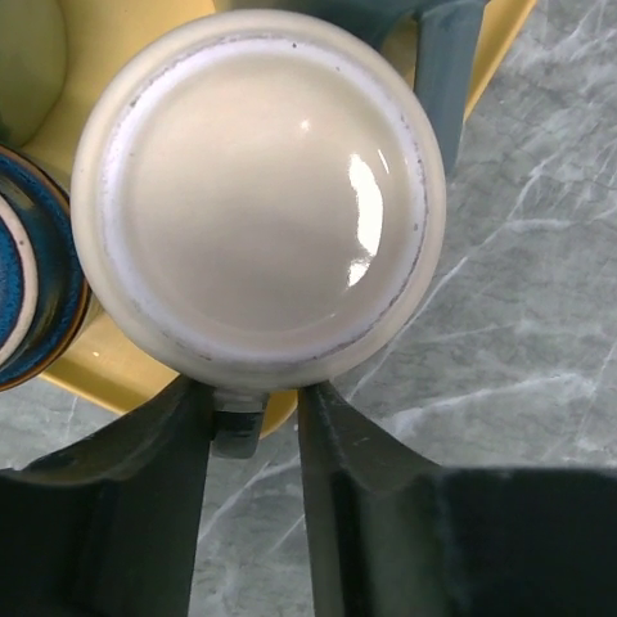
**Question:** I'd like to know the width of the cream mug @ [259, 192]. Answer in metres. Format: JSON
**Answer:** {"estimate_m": 0.078}

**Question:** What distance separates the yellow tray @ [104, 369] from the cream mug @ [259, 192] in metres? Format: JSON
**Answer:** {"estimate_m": 0.118}

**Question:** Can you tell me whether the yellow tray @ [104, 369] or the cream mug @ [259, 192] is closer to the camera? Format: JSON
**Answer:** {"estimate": "cream mug"}

